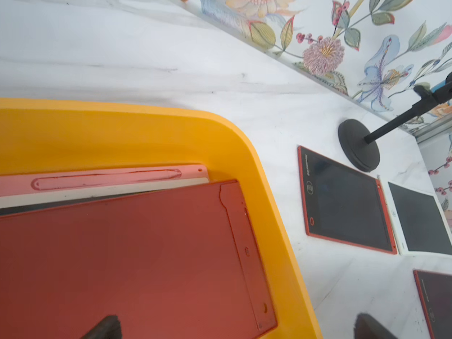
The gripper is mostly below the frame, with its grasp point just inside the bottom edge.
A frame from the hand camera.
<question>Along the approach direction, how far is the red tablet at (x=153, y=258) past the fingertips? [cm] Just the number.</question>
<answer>9.0</answer>
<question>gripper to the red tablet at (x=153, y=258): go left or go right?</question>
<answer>left</answer>
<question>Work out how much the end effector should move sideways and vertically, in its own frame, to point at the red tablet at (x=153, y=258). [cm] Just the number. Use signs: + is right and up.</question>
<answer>[-7.0, -4.4]</answer>
